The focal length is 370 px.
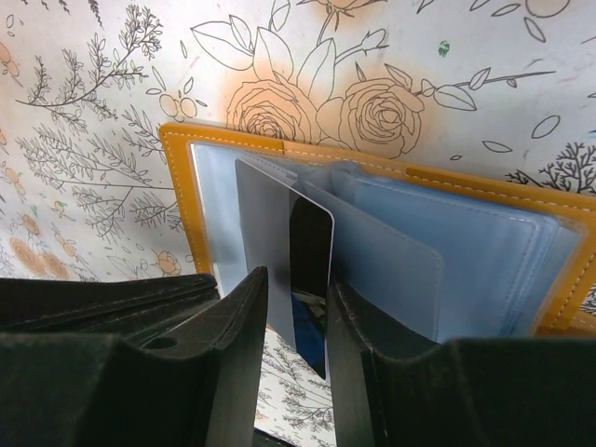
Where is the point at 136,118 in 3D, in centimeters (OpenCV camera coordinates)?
(-7.2, -4.8, 16.2)

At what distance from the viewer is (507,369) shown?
3.2cm

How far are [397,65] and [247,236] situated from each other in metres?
0.087

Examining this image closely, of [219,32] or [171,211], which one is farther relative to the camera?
[171,211]

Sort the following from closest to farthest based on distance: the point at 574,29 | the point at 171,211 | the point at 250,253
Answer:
1. the point at 574,29
2. the point at 250,253
3. the point at 171,211

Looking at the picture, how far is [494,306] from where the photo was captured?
11.2 cm

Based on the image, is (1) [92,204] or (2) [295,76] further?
(1) [92,204]

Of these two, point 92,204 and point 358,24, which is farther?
point 92,204

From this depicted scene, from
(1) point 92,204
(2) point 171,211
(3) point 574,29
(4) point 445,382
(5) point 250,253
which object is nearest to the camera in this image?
(4) point 445,382

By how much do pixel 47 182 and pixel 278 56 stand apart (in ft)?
0.621

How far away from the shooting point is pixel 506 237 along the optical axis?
0.101 m

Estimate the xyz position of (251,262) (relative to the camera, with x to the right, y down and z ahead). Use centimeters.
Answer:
(-2.1, 1.5, 16.1)

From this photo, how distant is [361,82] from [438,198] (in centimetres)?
4.2

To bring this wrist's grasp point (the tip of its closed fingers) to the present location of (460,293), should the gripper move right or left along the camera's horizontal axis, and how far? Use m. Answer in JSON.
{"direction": "right", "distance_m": 0.053}

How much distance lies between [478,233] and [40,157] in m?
0.238

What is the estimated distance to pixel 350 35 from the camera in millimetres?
105

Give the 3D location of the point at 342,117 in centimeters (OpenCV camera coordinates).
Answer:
(1.4, -3.6, 11.9)

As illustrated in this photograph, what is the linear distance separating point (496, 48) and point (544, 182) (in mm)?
39

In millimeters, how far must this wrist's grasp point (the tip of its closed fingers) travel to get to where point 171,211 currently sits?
78

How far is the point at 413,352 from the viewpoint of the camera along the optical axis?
70 millimetres

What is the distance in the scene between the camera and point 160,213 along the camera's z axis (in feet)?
0.628

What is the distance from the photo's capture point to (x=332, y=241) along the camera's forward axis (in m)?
0.120

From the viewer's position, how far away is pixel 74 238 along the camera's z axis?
252 mm

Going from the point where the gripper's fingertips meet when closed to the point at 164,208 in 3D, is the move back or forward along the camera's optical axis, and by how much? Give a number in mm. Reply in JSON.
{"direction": "forward", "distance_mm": 38}

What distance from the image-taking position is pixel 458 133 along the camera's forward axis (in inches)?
4.16

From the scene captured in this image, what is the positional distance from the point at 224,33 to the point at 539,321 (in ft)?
0.452

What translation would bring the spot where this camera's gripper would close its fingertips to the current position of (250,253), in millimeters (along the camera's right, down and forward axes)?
(-20, -8, 9)
